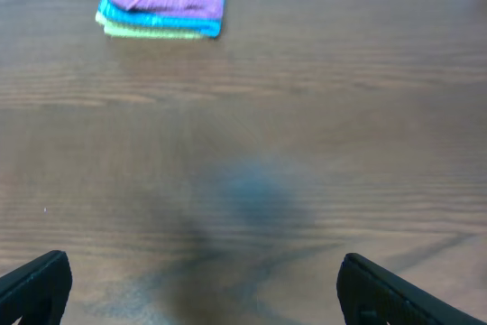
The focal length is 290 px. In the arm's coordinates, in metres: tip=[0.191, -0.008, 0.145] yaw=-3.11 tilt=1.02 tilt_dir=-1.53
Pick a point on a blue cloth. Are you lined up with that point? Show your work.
Blue cloth: at (206, 26)
Going straight down, the gripper lands at: (204, 314)
Error right in the picture ≈ 0.002 m
Error up in the picture ≈ 0.332 m
Picture right, in the arm's axes = (cos(yaw), sin(yaw)) = (cos(-3.11), sin(-3.11)) = (-1.000, -0.032)
Picture up, in the arm's axes = (-sin(yaw), cos(yaw)) = (0.032, -1.000)
Move = error right × picture right + error up × picture up = 0.002 × (-1.000, -0.032) + 0.332 × (0.032, -1.000) = (0.009, -0.332) m
Goal = tip + move = (0.191, -0.008) + (0.009, -0.332) = (0.200, -0.340) m
Length of the move = √(0.009² + (-0.332)²) = 0.332 m
Lined up (within 0.02 m)? 0.332 ≥ 0.02, so no
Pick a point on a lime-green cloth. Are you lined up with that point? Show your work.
Lime-green cloth: at (118, 30)
Going straight down, the gripper lands at: (204, 314)
Error right in the picture ≈ -0.118 m
Error up in the picture ≈ 0.346 m
Picture right, in the arm's axes = (cos(yaw), sin(yaw)) = (cos(-3.11), sin(-3.11)) = (-1.000, -0.032)
Picture up, in the arm's axes = (-sin(yaw), cos(yaw)) = (0.032, -1.000)
Move = error right × picture right + error up × picture up = -0.118 × (-1.000, -0.032) + 0.346 × (0.032, -1.000) = (0.129, -0.342) m
Goal = tip + move = (0.191, -0.008) + (0.129, -0.342) = (0.320, -0.350) m
Length of the move = √(0.129² + (-0.342)²) = 0.366 m
Lined up (within 0.02 m)? 0.366 ≥ 0.02, so no
